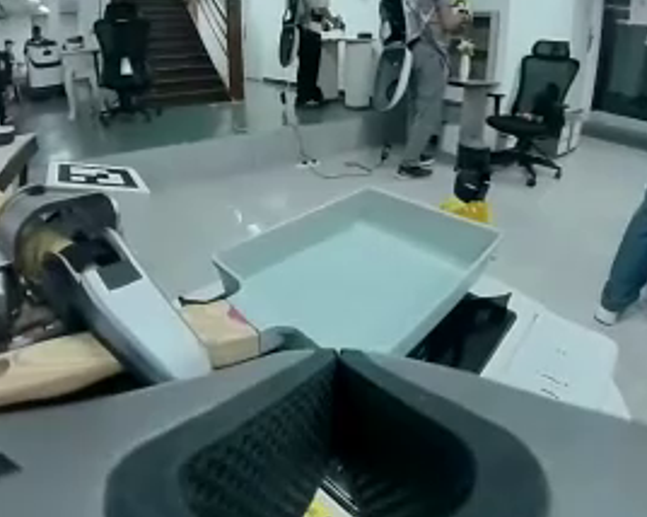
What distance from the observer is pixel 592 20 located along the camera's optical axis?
3.01 metres

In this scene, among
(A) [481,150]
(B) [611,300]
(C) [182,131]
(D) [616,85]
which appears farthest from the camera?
(D) [616,85]

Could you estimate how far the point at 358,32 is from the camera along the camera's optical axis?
3439mm

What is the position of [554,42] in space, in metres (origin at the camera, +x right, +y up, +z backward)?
(1.827, 1.626, -2.202)

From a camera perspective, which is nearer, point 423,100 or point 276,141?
point 423,100

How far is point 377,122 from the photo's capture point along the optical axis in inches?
125.49

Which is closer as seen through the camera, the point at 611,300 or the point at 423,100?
the point at 611,300

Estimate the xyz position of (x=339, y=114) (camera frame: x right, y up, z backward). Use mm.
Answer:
(140, 1335, -3209)

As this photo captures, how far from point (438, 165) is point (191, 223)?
189.6cm

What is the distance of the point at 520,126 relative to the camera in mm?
2351

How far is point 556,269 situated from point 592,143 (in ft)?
9.32

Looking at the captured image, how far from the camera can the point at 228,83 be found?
4000 millimetres

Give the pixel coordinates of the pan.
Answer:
(358, 254)

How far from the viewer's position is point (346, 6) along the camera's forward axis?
3.42 meters

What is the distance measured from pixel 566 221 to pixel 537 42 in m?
1.57

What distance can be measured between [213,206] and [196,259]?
57.3 cm

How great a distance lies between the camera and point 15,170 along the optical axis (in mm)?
988

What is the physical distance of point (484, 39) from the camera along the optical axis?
7.781ft
